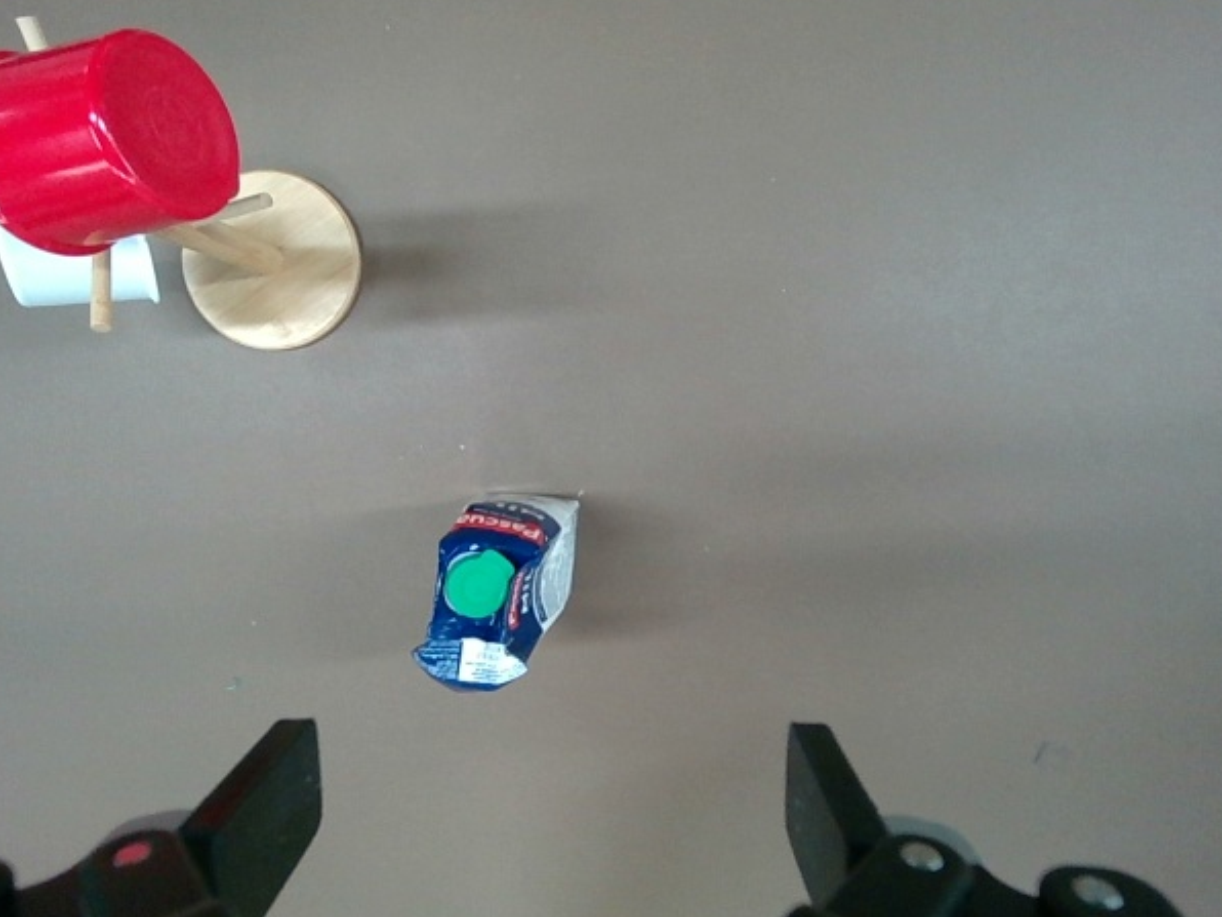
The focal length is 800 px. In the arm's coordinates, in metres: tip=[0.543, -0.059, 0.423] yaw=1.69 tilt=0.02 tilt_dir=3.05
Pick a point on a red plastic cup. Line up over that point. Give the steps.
Red plastic cup: pixel (97, 142)
Going straight down, the gripper lands at: (587, 516)
Error right in the picture ≈ -0.160 m
Error up in the picture ≈ 0.169 m
Picture right, in the arm's axes = (cos(yaw), sin(yaw)) = (cos(1.69), sin(1.69)) = (-0.119, 0.993)
Picture up, in the arm's axes = (-sin(yaw), cos(yaw)) = (-0.993, -0.119)
Move = error right × picture right + error up × picture up = -0.160 × (-0.119, 0.993) + 0.169 × (-0.993, -0.119) = (-0.149, -0.179) m
Target = tip + move = (0.543, -0.059) + (-0.149, -0.179) = (0.394, -0.238) m
Distance to move = √((-0.149)² + (-0.179)²) = 0.233 m
Lined up already (within 0.02 m)? 0.233 ≥ 0.02, so no
